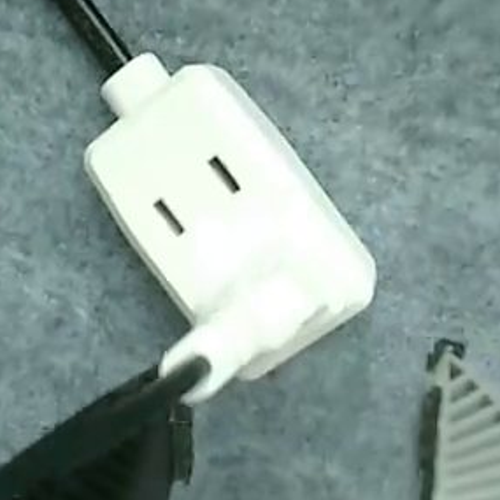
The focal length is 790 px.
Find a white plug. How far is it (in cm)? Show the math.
Position in the image: (228, 218)
Opposite edges: (110, 79), (293, 353)
Apparent size = √((293 - 110)² + (353 - 79)²) = 329 px
Actual size ≈ 5.2 cm
Depth = focal length × actual size / apparent size = 790 × 5.2 / 329 = 12.5 cm
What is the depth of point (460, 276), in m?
0.138
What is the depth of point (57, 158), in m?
0.146
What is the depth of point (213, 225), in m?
0.121
